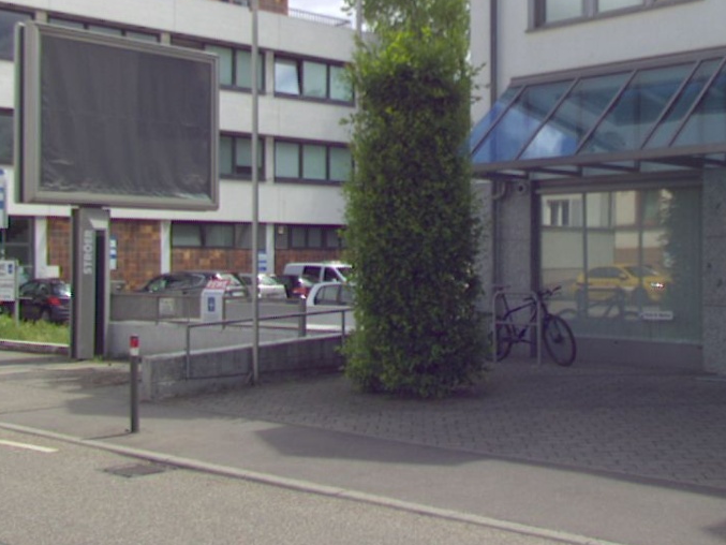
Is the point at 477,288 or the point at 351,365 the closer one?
the point at 477,288

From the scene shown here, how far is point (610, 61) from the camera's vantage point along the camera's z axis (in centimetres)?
1379

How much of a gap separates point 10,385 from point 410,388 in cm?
603

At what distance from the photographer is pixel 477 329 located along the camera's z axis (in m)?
11.7

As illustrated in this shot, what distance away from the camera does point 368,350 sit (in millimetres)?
11586

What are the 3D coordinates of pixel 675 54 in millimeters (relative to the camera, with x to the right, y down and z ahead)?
(3867, -2614, 13059)

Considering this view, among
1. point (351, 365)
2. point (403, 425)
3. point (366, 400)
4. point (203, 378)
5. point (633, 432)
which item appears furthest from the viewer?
point (351, 365)

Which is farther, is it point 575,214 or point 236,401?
point 575,214

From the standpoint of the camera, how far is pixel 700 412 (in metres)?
10.0

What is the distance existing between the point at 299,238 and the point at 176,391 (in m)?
35.2

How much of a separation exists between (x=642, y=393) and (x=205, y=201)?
403 inches

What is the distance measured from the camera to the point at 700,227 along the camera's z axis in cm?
1320

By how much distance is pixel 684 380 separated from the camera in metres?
12.3

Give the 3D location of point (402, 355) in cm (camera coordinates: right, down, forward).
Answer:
(43, 85, 1128)

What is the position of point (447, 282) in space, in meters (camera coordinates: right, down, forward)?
(0.90, 0.11, 11.28)

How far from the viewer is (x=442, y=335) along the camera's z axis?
11416mm

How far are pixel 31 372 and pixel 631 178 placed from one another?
939 centimetres

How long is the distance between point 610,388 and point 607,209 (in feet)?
10.6

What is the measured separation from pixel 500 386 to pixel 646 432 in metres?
3.09

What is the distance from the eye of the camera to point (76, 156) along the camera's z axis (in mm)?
17666

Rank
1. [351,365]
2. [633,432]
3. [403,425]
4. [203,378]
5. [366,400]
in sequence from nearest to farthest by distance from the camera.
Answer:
[633,432], [403,425], [366,400], [203,378], [351,365]

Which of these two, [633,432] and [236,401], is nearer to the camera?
[633,432]

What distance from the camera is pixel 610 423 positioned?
980 cm
